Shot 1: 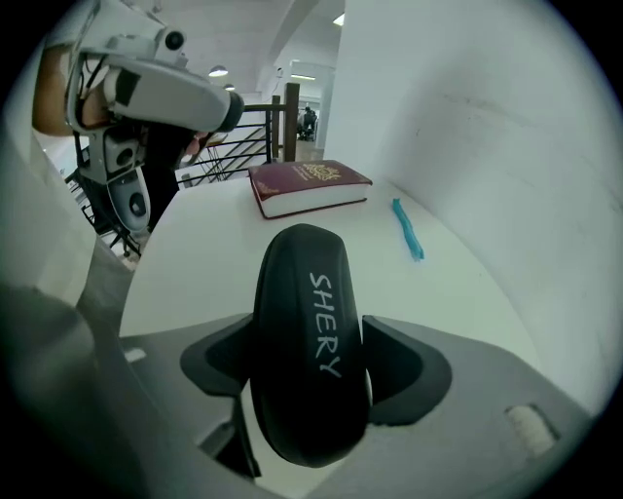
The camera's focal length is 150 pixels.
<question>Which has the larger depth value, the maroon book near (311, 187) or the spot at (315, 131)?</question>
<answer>the spot at (315, 131)</answer>
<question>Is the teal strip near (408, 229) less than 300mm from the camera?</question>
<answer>yes</answer>
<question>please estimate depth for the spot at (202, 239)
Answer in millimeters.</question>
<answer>184mm</answer>
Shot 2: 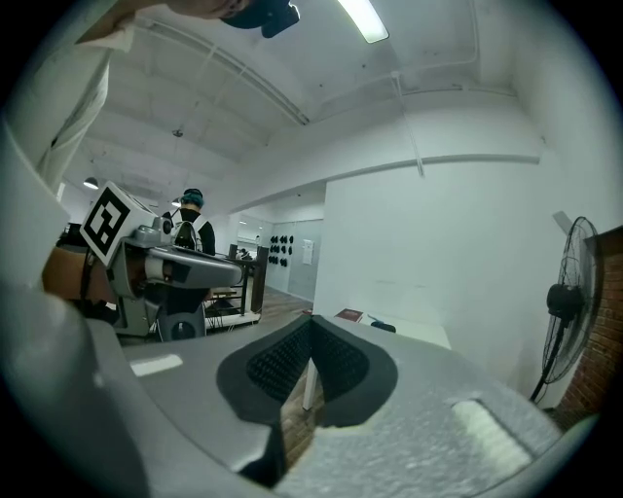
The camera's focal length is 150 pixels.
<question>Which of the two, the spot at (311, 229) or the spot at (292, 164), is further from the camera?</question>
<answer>the spot at (311, 229)</answer>
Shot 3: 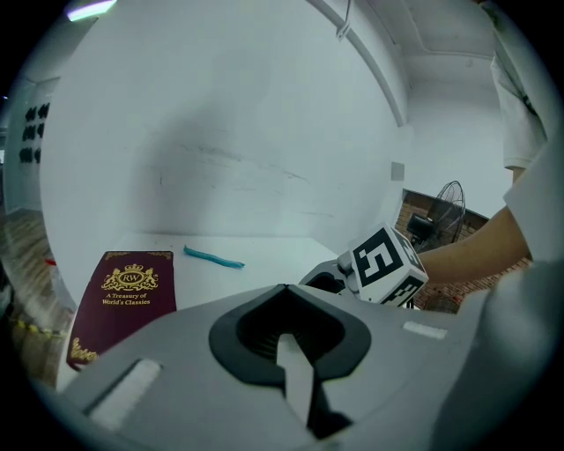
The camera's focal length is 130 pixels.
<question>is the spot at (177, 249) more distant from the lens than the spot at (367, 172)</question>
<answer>no</answer>
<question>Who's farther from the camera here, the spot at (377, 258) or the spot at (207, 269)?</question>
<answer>the spot at (207, 269)</answer>
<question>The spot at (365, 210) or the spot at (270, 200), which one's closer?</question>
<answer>the spot at (270, 200)</answer>
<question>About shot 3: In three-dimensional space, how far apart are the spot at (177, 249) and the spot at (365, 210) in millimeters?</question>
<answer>1234mm</answer>
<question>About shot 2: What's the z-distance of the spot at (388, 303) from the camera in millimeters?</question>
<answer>1059mm</answer>
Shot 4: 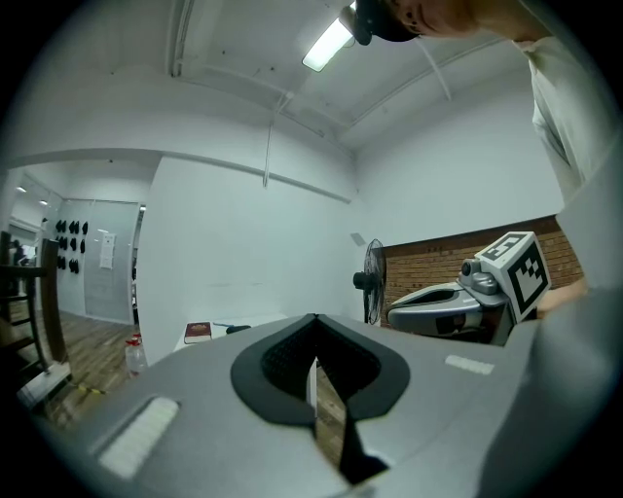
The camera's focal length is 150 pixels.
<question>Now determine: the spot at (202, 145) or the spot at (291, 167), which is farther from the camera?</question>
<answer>the spot at (291, 167)</answer>
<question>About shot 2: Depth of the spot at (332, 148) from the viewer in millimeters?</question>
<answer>1557mm</answer>
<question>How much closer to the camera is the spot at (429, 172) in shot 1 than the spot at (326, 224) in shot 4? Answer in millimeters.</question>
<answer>1416mm</answer>
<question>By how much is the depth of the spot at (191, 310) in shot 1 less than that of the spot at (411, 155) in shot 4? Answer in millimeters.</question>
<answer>1297mm</answer>
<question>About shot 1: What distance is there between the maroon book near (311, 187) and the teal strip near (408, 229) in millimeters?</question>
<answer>180mm</answer>
